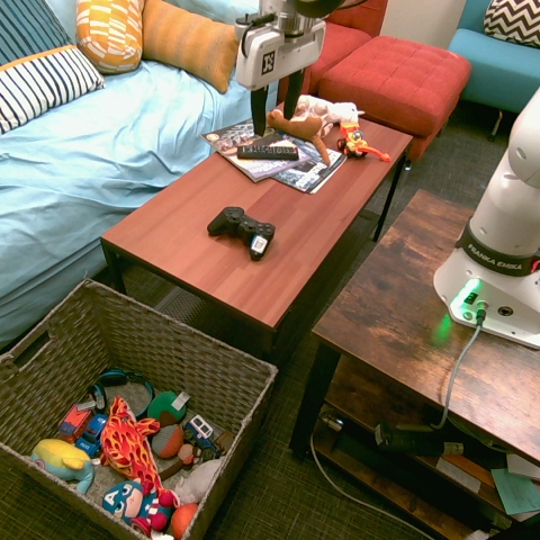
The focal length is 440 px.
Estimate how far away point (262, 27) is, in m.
0.651
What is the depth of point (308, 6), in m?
0.538
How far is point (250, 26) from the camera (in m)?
0.629
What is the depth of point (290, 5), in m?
0.558
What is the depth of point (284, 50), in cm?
70.1
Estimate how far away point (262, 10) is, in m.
0.658
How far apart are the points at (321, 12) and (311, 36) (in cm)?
21.1
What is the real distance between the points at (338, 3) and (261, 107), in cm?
23.2
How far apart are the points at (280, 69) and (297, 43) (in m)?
0.054
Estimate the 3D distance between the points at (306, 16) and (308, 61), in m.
0.213
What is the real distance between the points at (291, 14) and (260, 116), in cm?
16.4
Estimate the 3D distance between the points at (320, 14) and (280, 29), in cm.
12.9
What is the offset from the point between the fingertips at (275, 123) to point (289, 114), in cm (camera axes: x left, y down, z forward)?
-2.8, -2.3, 1.8
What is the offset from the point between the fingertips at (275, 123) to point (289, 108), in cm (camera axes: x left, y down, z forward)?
-2.7, -3.1, 1.1
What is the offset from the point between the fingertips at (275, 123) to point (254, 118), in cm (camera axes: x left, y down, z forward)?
3.5, 0.7, -4.5
